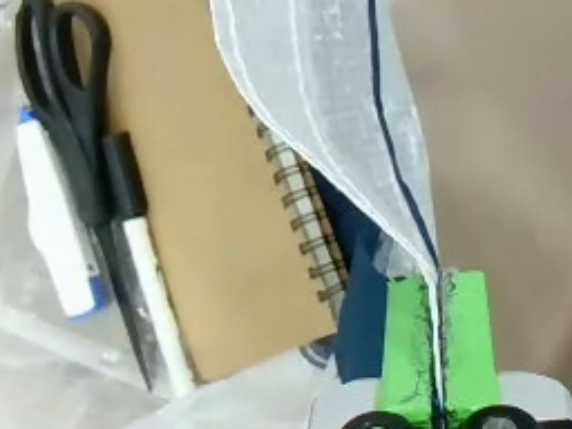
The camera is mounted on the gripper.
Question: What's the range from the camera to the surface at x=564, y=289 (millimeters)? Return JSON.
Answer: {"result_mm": 357}

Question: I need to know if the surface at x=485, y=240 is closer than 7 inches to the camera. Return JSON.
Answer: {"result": false}

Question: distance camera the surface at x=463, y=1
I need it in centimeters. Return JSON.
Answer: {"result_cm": 36.9}

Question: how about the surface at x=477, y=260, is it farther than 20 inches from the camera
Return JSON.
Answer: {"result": false}

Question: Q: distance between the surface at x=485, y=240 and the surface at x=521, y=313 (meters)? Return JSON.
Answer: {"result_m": 0.038}

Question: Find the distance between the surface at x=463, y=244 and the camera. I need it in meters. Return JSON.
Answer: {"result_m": 0.365}

